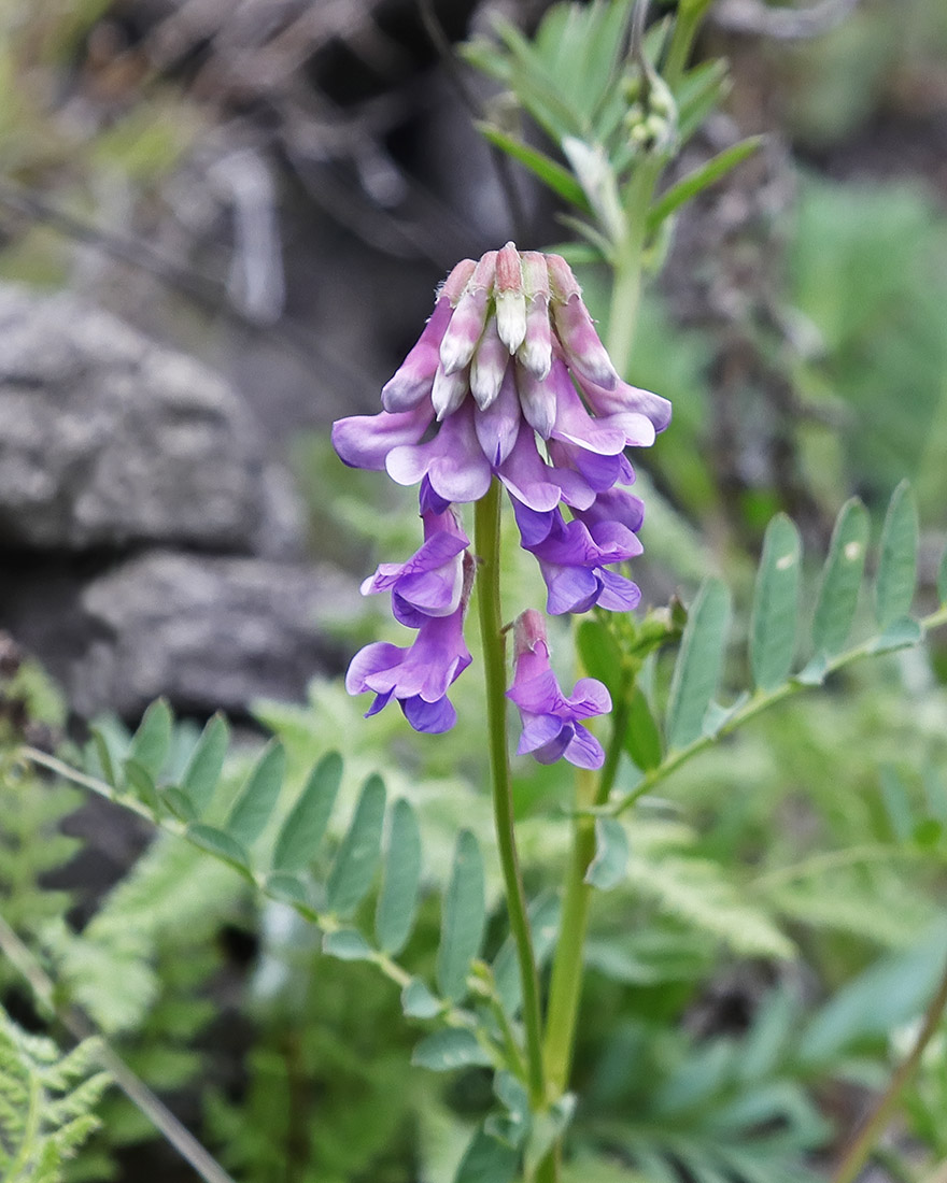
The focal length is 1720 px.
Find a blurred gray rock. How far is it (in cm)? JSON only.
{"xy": [205, 631], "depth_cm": 35.4}
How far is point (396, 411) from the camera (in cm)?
18.0
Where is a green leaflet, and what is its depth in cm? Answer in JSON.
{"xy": [776, 604], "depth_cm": 23.2}
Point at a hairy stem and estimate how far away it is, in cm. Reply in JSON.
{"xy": [504, 773], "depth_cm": 18.6}
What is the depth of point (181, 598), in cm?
35.9
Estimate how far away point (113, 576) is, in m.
0.372
